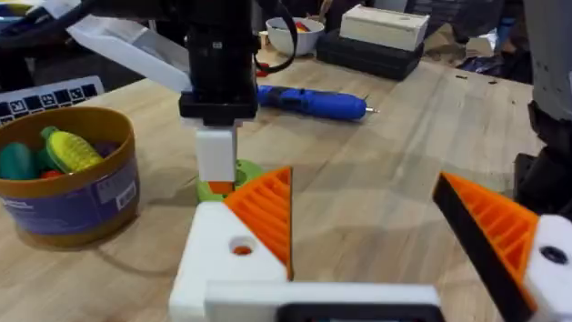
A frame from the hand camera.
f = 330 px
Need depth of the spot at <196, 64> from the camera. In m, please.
0.275
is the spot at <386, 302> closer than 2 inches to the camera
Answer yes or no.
No.
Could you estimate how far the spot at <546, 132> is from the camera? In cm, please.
38.9
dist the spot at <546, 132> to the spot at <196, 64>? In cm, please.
39.7
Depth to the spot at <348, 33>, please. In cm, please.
81.9
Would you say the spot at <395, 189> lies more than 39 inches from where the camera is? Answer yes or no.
No.
